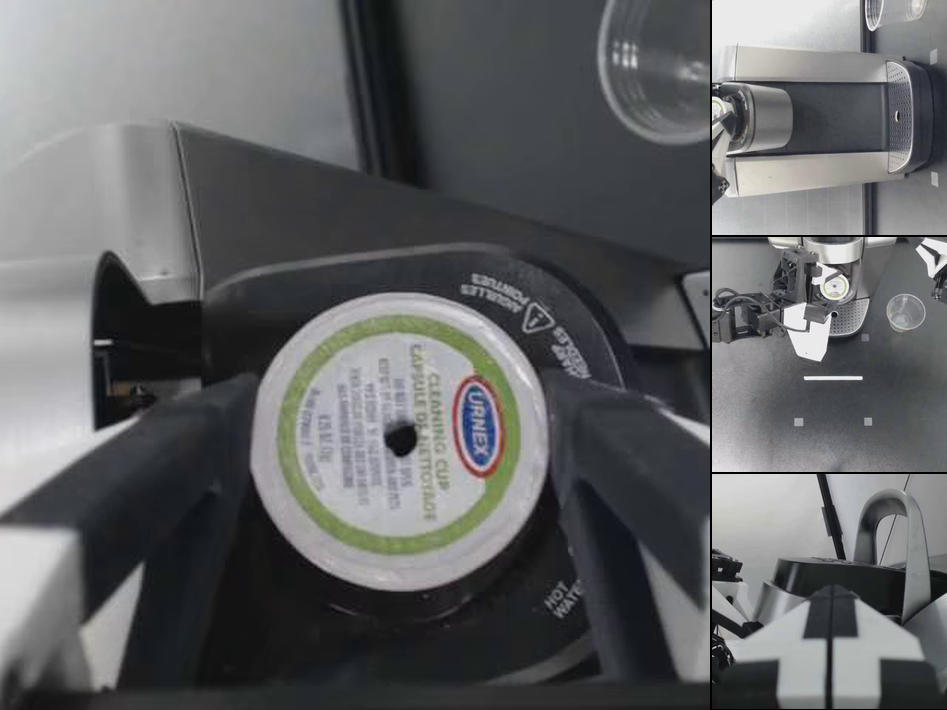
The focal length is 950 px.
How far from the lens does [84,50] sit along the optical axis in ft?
2.41

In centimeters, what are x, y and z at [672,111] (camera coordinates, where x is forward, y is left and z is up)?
(37.8, -12.9, 9.9)

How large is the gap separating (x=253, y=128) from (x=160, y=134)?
1.491 ft

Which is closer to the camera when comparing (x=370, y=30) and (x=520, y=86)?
(x=520, y=86)

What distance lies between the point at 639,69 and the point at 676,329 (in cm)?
10.8

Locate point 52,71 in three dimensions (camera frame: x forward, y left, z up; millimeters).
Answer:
(725, 229, 216)

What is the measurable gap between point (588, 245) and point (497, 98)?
176 millimetres

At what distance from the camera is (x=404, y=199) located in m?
0.32

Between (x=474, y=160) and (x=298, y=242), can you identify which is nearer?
(x=298, y=242)

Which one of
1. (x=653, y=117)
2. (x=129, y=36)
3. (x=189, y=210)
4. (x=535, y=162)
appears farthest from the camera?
(x=129, y=36)

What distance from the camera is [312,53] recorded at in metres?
0.67

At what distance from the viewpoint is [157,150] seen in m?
0.28

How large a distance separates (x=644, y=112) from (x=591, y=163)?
0.318ft

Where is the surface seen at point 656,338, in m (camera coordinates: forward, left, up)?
(0.371, -0.120, 0.007)

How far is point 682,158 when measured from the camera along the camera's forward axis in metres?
0.43

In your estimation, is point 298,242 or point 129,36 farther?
point 129,36

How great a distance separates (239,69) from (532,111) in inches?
12.29

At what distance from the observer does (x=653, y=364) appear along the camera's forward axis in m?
0.38

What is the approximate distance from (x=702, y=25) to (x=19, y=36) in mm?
523

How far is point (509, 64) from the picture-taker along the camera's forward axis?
0.52 meters

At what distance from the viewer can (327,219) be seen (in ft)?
0.97

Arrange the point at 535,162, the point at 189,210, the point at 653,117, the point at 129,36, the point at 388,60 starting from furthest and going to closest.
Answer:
1. the point at 129,36
2. the point at 388,60
3. the point at 535,162
4. the point at 653,117
5. the point at 189,210

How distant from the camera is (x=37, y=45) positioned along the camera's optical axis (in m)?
0.72
